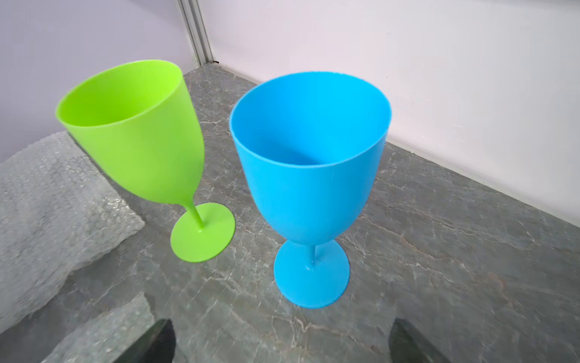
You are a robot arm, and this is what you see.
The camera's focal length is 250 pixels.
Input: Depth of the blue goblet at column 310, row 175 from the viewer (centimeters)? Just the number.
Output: 10.8
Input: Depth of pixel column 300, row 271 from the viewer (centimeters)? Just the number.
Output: 25.0
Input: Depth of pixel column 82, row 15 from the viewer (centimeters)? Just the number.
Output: 45.0
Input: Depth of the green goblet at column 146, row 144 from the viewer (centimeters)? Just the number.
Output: 15.9
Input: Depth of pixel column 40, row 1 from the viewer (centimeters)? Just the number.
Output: 40.7
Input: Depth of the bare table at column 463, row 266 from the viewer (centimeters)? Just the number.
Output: 24.6
